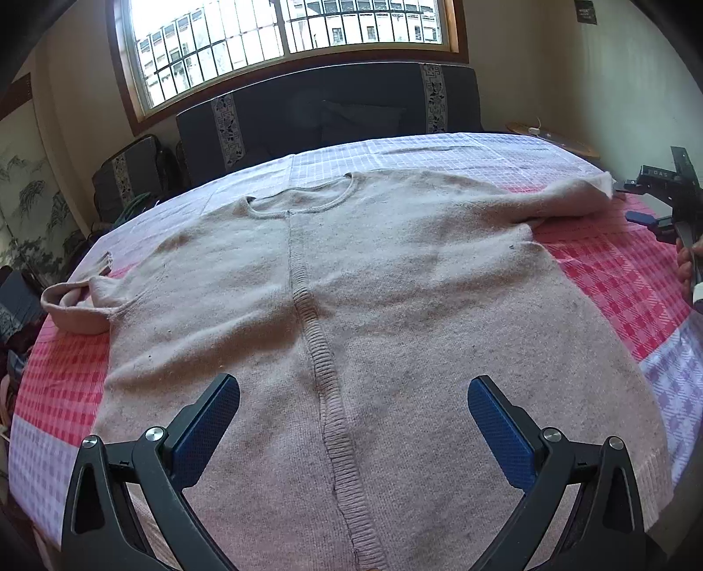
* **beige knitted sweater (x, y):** (351, 307)
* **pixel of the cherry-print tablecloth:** not in view
